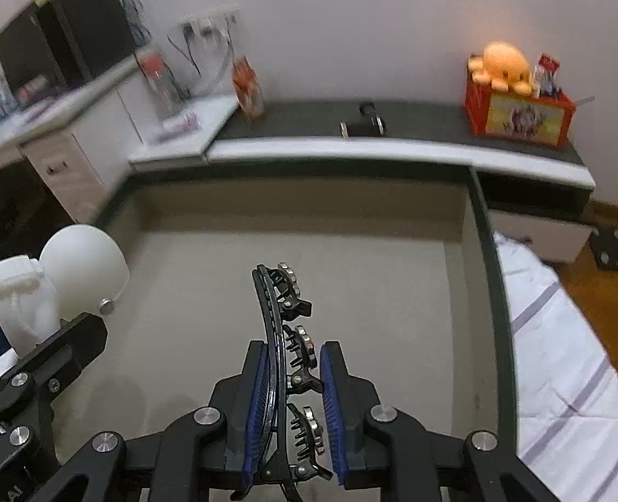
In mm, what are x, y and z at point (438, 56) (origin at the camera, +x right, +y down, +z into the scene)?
(430, -637, 911)

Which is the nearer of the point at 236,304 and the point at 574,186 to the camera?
the point at 236,304

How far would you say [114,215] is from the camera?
0.817 ft

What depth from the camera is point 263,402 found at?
0.088 m

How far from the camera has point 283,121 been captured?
1.042 meters

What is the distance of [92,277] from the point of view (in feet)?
0.402

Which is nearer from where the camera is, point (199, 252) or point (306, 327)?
point (306, 327)

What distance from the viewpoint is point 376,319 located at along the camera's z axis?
202 millimetres

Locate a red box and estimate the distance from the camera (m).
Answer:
(516, 119), 0.798 m

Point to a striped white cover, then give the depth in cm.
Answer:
(560, 342), 16.7 cm

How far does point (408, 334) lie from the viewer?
0.193 meters

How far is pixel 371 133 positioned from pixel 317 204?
73.6cm

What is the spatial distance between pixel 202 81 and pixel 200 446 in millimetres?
1329

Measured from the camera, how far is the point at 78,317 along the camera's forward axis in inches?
4.26

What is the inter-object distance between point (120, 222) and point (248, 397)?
0.238 m

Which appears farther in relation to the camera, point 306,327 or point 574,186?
point 574,186

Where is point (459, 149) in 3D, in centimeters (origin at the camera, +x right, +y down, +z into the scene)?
(41.5, -28.2, 83.6)

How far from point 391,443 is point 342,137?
939 millimetres

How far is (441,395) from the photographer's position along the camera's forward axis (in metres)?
0.164

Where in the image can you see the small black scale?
[615,249]
